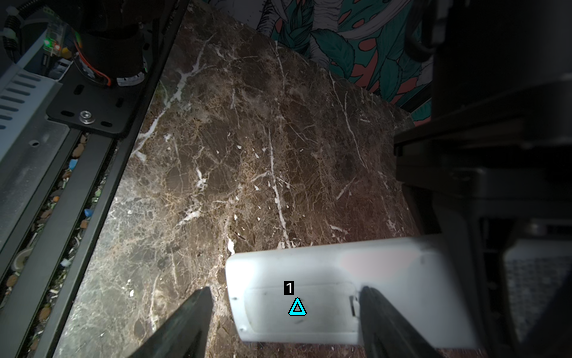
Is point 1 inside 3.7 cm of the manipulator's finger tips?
Yes
